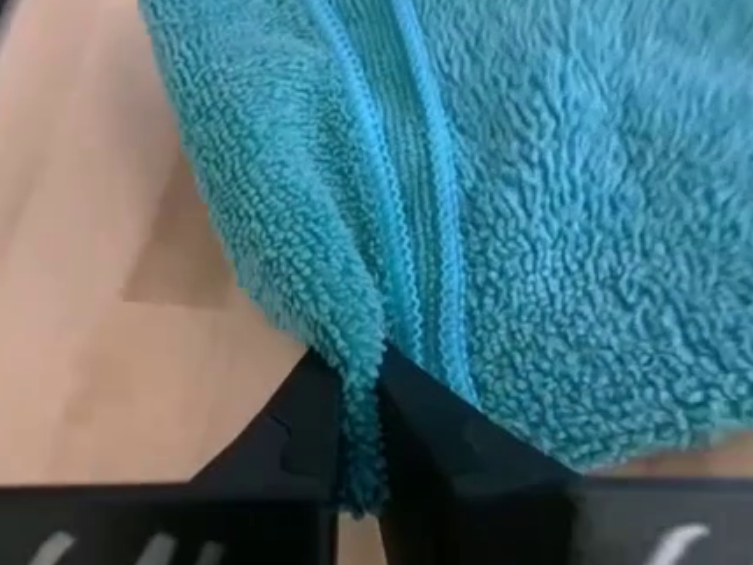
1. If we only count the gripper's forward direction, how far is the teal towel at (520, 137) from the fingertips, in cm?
2.7 cm
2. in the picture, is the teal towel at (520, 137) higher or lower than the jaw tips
higher
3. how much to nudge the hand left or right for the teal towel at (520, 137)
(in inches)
right 1.5 in
